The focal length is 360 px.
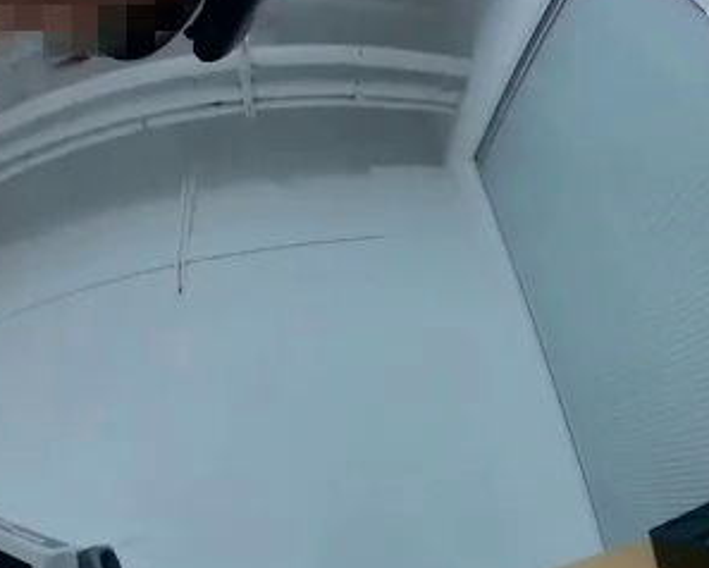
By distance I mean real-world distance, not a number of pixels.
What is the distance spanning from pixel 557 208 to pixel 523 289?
375 millimetres

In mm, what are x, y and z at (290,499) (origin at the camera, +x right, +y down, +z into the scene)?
(-274, 722, 1166)

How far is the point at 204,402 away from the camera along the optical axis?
4.563 ft

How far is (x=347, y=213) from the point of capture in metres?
1.891

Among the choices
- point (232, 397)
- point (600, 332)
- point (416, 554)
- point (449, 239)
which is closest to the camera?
point (600, 332)

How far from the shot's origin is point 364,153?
2.156 m

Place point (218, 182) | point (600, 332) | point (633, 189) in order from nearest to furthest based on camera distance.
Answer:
point (633, 189) < point (600, 332) < point (218, 182)

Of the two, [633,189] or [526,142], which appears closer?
[633,189]

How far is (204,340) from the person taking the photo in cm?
153.5

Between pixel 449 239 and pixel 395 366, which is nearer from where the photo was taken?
pixel 395 366

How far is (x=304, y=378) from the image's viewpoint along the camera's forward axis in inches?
55.82

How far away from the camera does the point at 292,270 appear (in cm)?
170.3

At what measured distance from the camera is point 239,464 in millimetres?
1251

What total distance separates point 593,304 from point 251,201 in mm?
1643

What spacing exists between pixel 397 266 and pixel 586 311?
0.899 meters

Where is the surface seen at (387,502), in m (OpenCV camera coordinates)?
(0.072, 0.754, 1.130)

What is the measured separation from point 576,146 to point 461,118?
0.945 meters

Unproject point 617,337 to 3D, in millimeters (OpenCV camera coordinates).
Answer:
(737, 116, 843)

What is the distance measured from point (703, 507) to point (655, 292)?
565 mm

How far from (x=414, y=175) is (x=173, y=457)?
1.741 meters

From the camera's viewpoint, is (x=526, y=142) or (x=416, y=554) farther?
(x=526, y=142)

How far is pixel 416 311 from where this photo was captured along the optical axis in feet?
5.141

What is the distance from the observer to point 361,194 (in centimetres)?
196.8
